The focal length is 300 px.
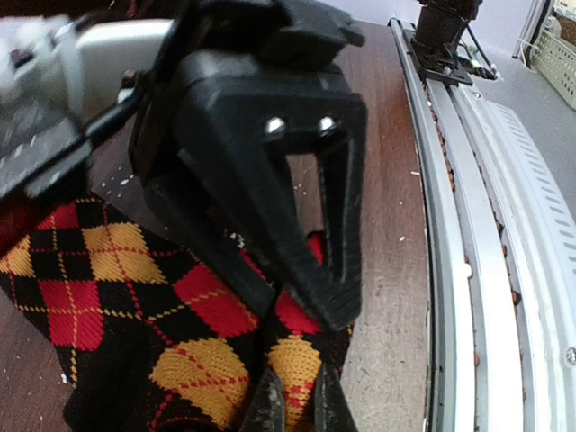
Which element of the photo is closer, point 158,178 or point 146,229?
point 158,178

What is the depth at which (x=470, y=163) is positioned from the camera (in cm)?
20.0

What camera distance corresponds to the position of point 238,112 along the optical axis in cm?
6.9

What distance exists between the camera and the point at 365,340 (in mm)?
120

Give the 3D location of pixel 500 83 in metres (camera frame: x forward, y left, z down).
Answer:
(0.323, -0.284, -0.196)

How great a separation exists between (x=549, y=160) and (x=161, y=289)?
12.82 inches

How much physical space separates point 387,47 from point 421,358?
39.8 centimetres

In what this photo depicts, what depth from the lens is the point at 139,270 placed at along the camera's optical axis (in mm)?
123

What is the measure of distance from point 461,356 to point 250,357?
0.092 metres

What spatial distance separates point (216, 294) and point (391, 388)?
0.081 m

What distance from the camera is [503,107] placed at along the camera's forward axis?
0.272 meters

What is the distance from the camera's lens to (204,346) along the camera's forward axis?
0.330 feet

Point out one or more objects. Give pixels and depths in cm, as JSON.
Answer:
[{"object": "socks", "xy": [135, 297], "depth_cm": 11.4}]

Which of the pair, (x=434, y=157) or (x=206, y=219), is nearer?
(x=206, y=219)

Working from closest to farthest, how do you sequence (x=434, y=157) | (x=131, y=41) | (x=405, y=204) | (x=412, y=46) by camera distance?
(x=131, y=41)
(x=405, y=204)
(x=434, y=157)
(x=412, y=46)

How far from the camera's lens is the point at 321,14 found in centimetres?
7.9

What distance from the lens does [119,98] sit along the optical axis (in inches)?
3.18

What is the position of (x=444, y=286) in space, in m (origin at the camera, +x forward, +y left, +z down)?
(0.137, -0.074, 0.031)
